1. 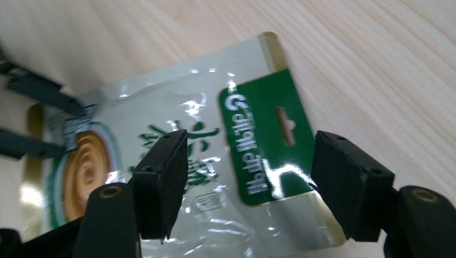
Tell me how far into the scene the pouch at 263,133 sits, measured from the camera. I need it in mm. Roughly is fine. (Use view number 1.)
~147 mm.
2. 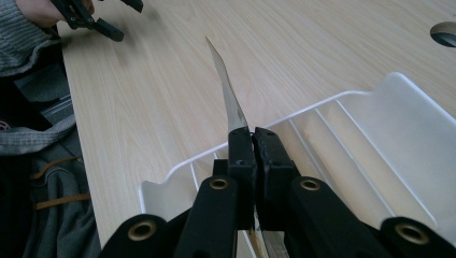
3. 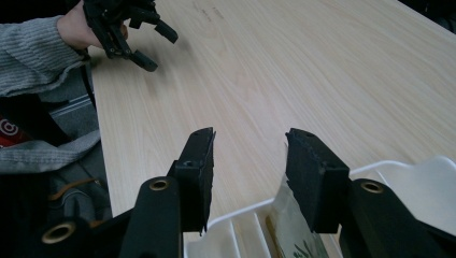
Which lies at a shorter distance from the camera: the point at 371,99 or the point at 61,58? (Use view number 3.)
The point at 371,99.
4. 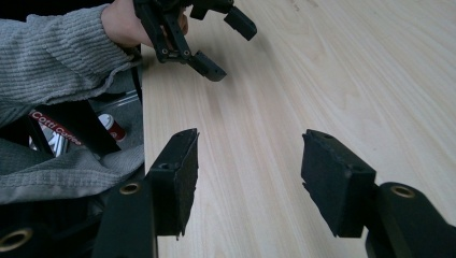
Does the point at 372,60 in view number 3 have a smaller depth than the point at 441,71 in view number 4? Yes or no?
No.
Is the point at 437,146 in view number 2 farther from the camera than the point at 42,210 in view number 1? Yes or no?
Yes.
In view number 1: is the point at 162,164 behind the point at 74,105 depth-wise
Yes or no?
No.
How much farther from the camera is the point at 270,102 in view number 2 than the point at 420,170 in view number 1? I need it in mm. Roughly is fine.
178 mm.
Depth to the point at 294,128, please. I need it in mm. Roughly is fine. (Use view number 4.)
~256 mm.
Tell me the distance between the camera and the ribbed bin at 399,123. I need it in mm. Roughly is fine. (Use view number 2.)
~211 mm.
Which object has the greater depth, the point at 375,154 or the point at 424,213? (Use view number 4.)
The point at 375,154.
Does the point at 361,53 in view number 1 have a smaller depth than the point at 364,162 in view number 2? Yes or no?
Yes.
